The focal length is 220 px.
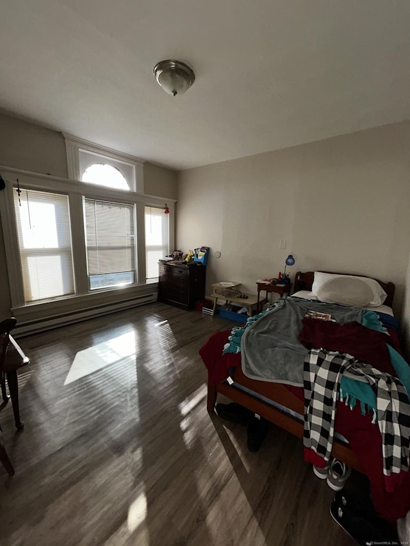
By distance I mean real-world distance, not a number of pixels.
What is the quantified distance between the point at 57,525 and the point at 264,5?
2.91m

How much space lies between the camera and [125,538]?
1.01 meters

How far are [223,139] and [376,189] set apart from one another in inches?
78.1

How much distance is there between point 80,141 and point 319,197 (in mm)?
3423

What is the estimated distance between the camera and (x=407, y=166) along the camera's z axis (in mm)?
2428

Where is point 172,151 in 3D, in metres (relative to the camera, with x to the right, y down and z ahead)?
(-0.51, -1.92, 3.47)

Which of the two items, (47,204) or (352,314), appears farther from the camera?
(47,204)

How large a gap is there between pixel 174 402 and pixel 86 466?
2.28ft

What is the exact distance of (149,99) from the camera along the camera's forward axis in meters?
2.12

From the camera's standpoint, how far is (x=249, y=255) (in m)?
3.75

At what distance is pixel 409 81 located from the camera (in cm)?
178

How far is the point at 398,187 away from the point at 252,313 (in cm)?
240

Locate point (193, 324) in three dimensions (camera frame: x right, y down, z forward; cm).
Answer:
(-17, 81, 342)

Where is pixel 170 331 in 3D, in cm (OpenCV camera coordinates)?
(-49, 85, 316)

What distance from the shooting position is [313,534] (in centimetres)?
104

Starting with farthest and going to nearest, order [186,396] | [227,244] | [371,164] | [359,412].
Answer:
[227,244], [371,164], [186,396], [359,412]

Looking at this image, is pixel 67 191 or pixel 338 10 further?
pixel 67 191

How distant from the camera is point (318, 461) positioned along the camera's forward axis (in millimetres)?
1140

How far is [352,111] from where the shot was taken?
2236 mm

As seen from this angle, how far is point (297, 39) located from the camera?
1436 mm

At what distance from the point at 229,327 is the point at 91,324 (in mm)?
2104

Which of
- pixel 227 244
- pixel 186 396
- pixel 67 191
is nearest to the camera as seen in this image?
pixel 186 396
